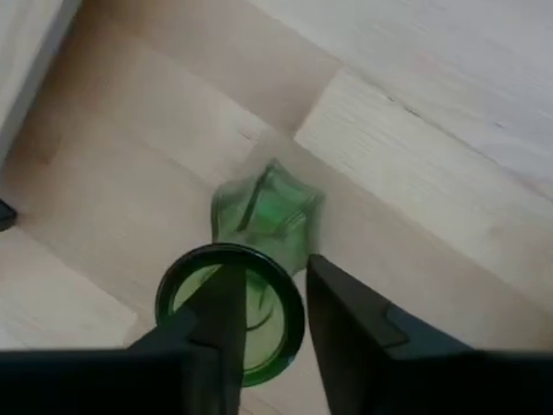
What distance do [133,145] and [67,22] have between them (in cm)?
7.0

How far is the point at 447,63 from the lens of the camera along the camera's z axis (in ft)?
0.64

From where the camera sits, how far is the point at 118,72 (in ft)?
0.68

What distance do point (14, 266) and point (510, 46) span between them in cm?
31.3

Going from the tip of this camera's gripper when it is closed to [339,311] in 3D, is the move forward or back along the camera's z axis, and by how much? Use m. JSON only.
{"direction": "back", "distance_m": 0.031}

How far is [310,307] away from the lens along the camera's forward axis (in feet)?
0.32

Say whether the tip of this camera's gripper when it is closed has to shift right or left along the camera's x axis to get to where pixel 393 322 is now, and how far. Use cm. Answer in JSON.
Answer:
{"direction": "right", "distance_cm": 2.0}

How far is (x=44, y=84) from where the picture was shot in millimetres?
210

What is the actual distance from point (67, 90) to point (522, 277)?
0.28 m

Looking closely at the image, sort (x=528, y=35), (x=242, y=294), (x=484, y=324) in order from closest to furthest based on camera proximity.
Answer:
(x=242, y=294)
(x=528, y=35)
(x=484, y=324)

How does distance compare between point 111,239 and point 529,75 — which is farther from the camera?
point 111,239

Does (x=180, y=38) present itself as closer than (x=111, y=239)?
Yes

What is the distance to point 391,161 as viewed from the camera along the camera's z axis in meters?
0.21

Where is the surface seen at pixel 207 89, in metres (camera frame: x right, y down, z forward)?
(-0.038, -0.065, 0.204)

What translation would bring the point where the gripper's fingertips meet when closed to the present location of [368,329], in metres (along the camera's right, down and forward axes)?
(0.015, 0.003, -0.043)

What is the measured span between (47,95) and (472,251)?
0.26 meters

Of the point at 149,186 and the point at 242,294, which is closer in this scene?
the point at 242,294

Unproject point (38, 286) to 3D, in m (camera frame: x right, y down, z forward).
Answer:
(-0.157, 0.052, 0.232)

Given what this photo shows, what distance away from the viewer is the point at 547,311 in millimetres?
216

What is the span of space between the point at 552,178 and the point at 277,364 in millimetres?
184

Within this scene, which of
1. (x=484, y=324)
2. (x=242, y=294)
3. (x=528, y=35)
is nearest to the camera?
(x=242, y=294)

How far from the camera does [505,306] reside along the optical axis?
0.711 ft

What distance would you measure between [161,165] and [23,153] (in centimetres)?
9.1

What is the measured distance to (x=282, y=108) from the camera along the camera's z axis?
0.20 m

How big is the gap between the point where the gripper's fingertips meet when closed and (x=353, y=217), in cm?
11.2

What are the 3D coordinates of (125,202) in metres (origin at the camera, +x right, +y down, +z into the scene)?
(-0.092, -0.003, 0.219)

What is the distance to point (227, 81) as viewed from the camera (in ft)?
0.67
